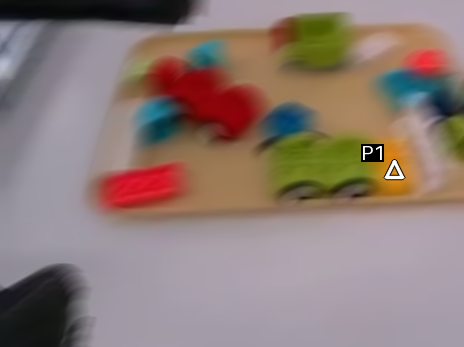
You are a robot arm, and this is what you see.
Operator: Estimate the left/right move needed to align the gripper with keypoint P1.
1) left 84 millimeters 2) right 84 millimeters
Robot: 2
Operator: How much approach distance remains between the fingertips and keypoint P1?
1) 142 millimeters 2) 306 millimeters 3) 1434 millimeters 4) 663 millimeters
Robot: 2
